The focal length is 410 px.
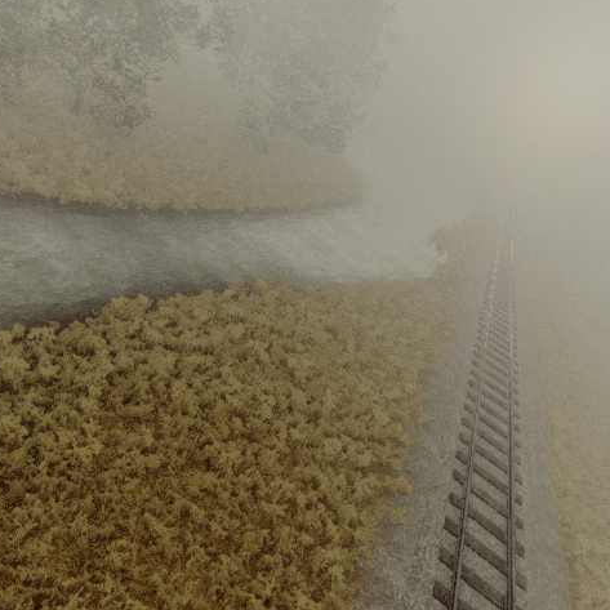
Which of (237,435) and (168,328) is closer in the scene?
(237,435)

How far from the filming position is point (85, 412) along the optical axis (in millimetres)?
10481

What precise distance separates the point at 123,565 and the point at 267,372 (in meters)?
6.87

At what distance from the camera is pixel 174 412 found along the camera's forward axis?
11.6 m

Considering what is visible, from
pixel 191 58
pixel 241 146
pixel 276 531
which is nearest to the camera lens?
pixel 276 531

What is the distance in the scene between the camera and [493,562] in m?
11.6

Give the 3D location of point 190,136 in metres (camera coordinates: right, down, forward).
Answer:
(-8.05, -11.97, 28.51)

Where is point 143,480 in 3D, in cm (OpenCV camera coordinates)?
(-376, 407, 1000)

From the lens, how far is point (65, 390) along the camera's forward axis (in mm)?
10728

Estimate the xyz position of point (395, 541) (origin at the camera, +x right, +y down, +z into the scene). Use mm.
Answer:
(2356, 6073, 11050)

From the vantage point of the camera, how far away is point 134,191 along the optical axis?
19.3 meters

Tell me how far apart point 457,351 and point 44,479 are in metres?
17.7

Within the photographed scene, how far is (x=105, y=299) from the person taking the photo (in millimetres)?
13890

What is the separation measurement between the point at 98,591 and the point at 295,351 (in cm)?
939

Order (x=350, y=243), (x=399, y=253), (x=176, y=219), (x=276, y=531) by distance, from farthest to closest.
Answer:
(x=399, y=253), (x=350, y=243), (x=176, y=219), (x=276, y=531)

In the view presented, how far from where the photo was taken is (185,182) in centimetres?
2265

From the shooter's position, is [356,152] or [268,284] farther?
[356,152]

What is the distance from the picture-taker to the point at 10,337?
10604 mm

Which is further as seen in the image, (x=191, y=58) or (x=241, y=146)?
(x=191, y=58)

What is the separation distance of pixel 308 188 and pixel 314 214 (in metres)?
4.18

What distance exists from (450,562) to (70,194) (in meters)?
18.7

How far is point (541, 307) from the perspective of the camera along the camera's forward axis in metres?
32.2

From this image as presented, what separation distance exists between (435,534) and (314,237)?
17947 mm
